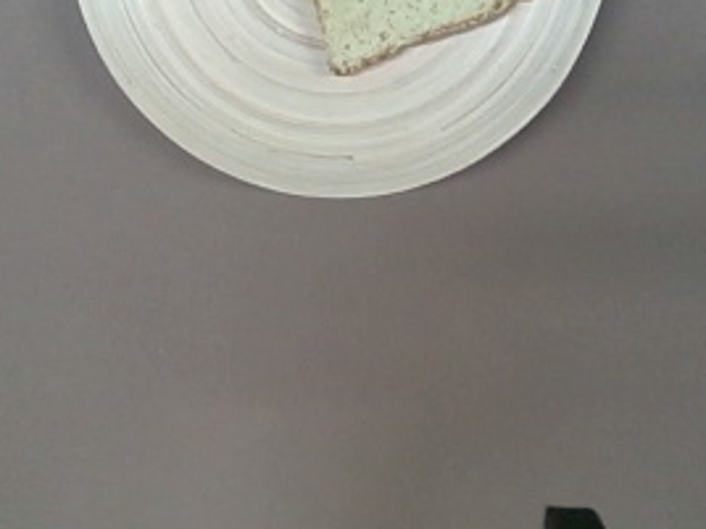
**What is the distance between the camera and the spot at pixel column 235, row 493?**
From where the picture was taken, the spot at pixel column 235, row 493 is about 69.6 cm away.

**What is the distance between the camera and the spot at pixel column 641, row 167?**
Looking through the camera, the spot at pixel column 641, row 167 is about 62.9 cm away.

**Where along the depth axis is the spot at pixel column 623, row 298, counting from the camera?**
Measured from the camera, the spot at pixel column 623, row 298 is 65.3 cm away.

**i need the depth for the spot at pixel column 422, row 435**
The spot at pixel column 422, row 435 sits 68.2 cm from the camera.

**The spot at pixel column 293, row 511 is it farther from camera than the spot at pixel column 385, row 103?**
Yep.

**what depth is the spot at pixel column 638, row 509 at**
The distance between the lens and the spot at pixel column 638, row 509 is 69.5 cm.

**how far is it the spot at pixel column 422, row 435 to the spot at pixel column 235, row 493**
distance from the spot at pixel column 422, row 435 to the spot at pixel column 235, row 493 is roughly 13.2 cm

